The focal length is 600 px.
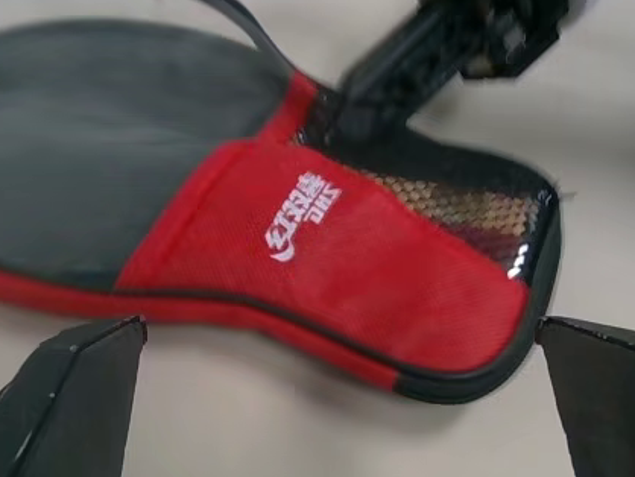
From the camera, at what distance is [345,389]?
0.19 m

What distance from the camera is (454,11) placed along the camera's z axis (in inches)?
8.98

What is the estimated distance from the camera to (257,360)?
194mm

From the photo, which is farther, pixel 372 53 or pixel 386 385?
pixel 372 53

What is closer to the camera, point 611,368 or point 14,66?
point 611,368

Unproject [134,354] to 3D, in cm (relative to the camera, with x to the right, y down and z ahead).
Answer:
(-3.0, 1.9, 9.8)

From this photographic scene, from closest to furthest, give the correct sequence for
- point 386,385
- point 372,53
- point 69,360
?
point 69,360, point 386,385, point 372,53

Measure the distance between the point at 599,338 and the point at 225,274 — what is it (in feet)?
0.40

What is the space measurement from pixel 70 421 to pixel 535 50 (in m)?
0.23

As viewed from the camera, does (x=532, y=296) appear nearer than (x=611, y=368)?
No

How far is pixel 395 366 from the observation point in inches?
6.76

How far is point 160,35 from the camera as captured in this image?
283 millimetres

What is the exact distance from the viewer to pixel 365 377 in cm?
17.4

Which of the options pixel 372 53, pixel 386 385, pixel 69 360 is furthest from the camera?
pixel 372 53

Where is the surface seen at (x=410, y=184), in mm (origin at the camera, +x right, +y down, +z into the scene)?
(34, -19, 222)

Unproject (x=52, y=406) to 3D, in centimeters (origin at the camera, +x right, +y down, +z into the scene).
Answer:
(-3.0, 1.9, 6.5)

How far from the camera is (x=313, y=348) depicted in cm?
17.7

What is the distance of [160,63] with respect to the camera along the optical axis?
0.883ft

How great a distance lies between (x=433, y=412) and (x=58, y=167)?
0.15 m

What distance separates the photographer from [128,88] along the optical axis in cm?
25.4

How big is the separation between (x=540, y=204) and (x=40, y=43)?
22.1 cm

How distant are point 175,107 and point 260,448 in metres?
0.15

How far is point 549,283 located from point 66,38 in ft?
0.75
